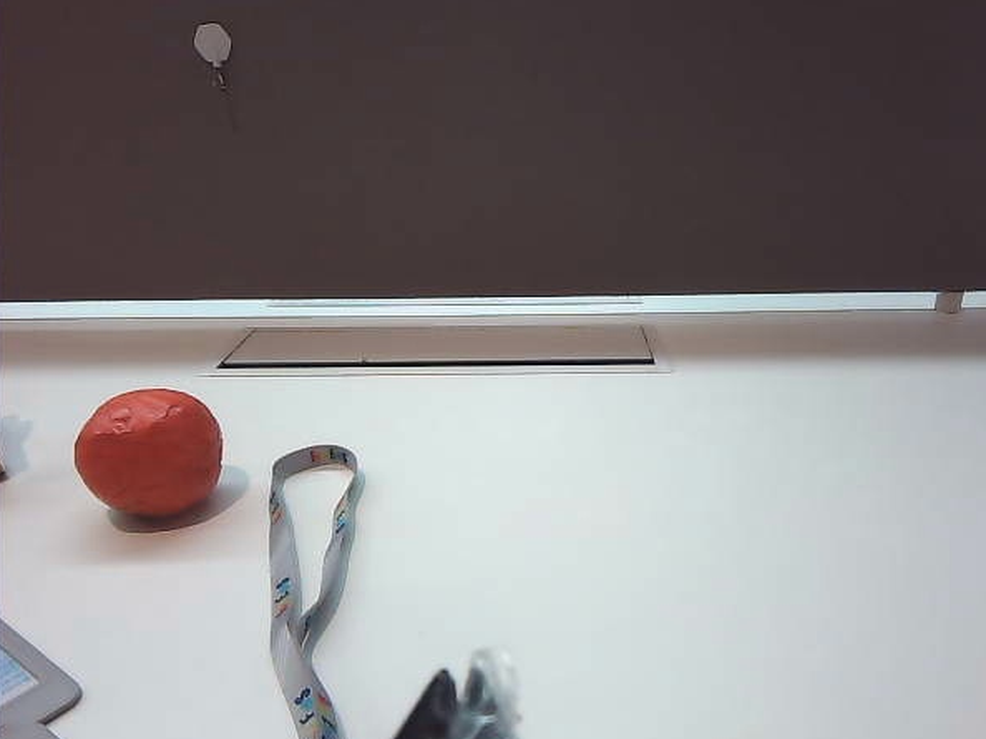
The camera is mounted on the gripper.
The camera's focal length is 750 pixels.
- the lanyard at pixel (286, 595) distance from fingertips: 0.29 metres
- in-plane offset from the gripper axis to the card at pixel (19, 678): left 0.21 metres, then down 0.19 metres
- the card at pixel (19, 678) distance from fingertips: 0.31 metres
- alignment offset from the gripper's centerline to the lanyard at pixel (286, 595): left 0.11 metres, then down 0.19 metres
